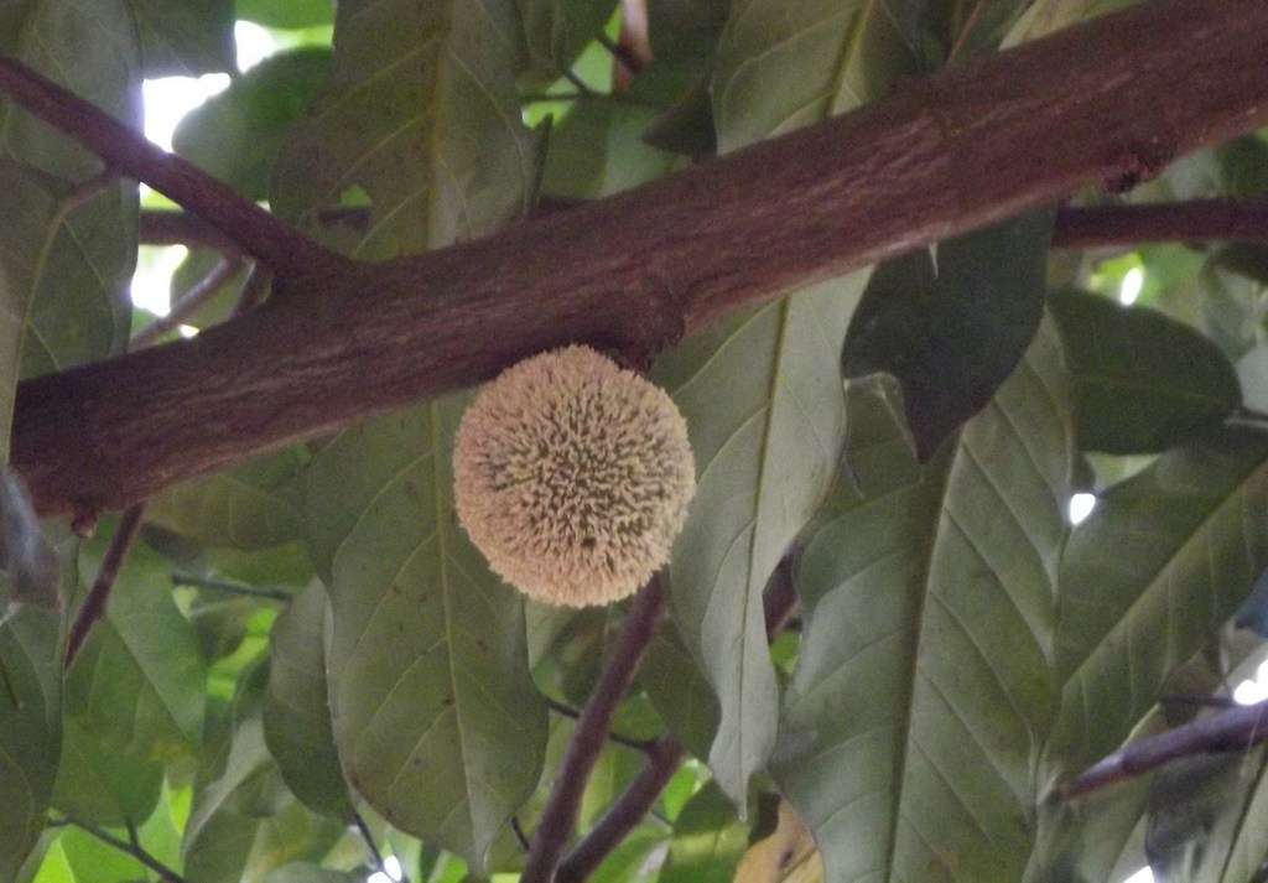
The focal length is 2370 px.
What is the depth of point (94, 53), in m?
0.54
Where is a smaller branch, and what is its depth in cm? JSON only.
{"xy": [104, 581], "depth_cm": 58.1}
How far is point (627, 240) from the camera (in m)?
0.45
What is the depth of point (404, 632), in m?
0.56
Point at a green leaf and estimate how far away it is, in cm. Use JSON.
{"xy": [751, 494], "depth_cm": 54.6}
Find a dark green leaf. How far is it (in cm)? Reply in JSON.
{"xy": [952, 322], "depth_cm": 51.2}
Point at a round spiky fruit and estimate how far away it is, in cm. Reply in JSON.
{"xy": [573, 476], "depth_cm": 48.0}
